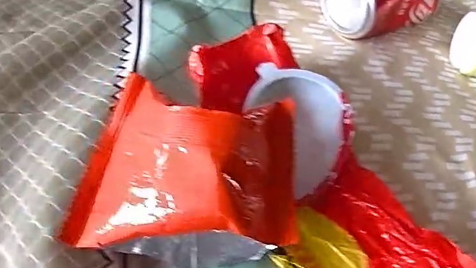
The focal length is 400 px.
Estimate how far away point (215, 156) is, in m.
0.143
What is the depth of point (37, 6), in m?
0.275
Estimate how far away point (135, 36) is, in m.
0.247
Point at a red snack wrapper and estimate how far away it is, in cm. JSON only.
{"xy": [169, 170], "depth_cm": 14.5}
